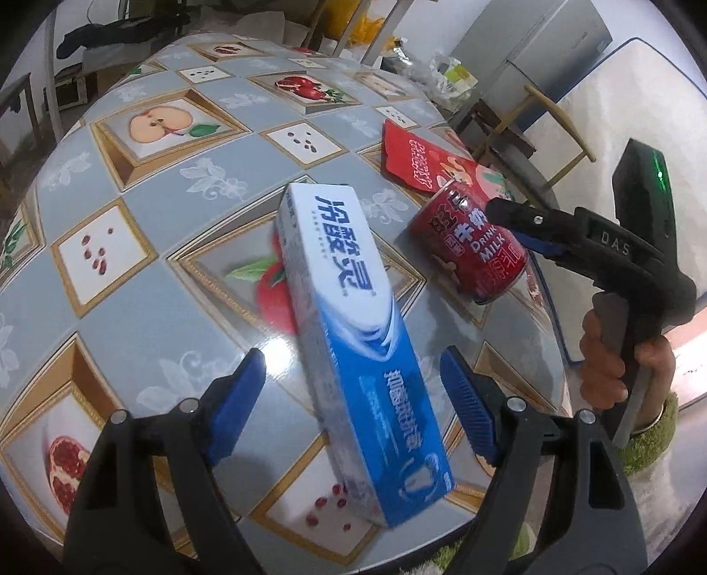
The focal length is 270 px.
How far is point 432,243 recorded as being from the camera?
7.84 inches

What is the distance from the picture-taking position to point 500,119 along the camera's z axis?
102.5 cm

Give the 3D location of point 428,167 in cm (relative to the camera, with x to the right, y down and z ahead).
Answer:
(9.1, -14.2, 30.7)

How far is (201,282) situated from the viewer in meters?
0.140

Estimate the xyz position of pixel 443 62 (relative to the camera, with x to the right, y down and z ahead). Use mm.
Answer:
(641, -1583, 1407)

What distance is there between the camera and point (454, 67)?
1316 millimetres

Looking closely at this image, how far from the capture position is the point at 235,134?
8.11 inches

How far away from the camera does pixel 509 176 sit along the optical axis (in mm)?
784

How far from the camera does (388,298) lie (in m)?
0.146

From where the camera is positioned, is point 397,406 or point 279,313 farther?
point 279,313

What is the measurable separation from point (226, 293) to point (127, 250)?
0.245 feet

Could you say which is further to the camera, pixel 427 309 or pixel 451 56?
pixel 451 56

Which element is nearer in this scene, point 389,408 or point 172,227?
point 389,408

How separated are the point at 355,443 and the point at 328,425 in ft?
0.092

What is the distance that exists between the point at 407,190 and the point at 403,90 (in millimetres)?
370

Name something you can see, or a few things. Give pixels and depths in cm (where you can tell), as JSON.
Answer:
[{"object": "round table", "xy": [133, 266], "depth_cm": 12.2}, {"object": "can", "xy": [469, 248], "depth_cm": 18.4}, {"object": "green rug", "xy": [650, 438]}]

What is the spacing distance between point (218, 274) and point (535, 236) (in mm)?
194

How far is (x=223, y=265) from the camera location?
15.1 centimetres
